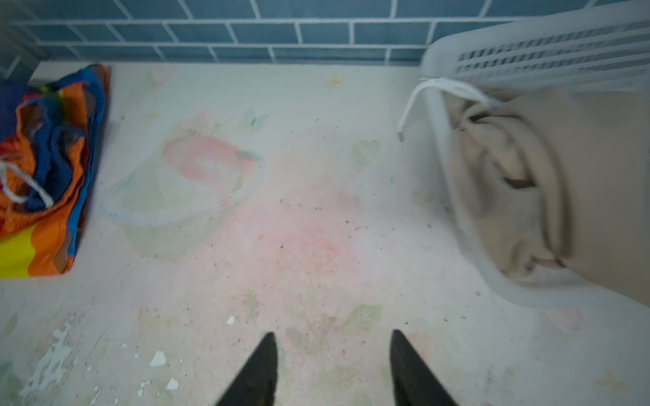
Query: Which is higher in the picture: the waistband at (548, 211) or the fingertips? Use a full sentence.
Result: The waistband at (548, 211) is higher in the picture.
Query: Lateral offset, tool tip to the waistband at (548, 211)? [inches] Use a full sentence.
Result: The TCP must translate sideways to align with the waistband at (548, 211), by 6.6 inches to the right.
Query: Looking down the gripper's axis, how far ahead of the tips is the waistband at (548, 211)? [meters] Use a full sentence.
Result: Depth-wise, along the approach, the waistband at (548, 211) lies in front of the fingers by 0.089 meters.
